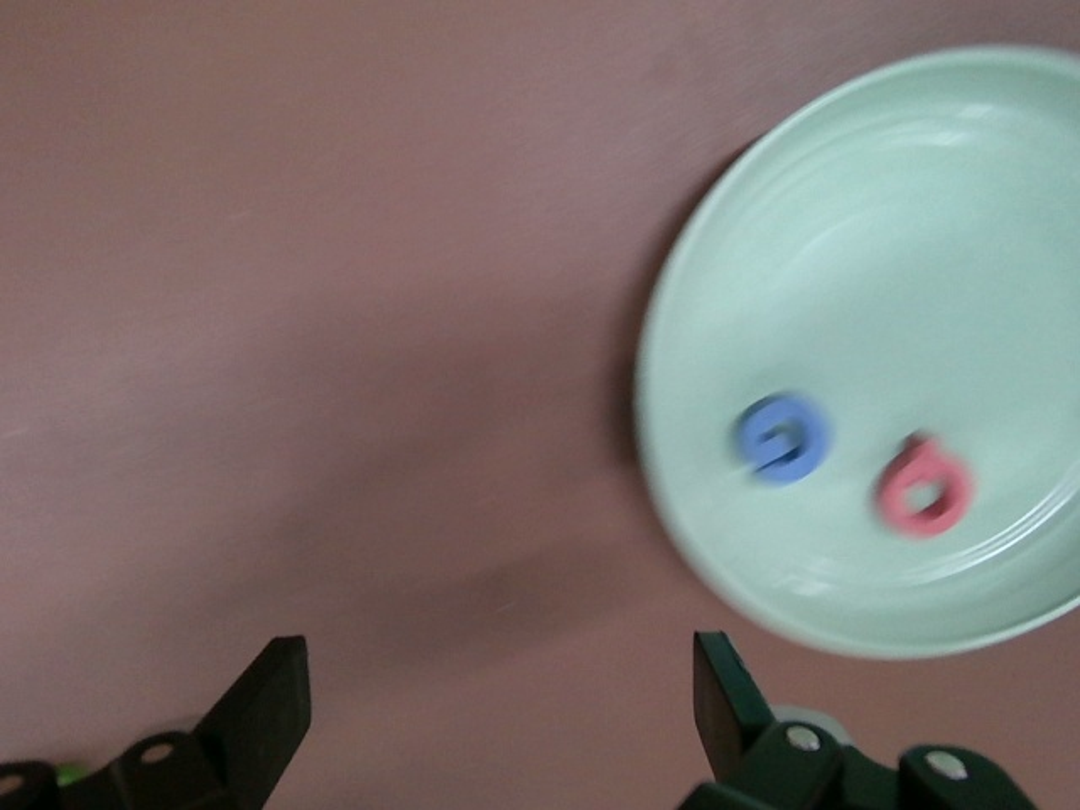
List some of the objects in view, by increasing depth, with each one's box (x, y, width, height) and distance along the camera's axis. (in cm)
- light green plate: [638, 47, 442, 611]; 22.3 cm
- blue ring: [737, 393, 93, 91]; 23.2 cm
- pink ring: [876, 435, 98, 102]; 23.6 cm

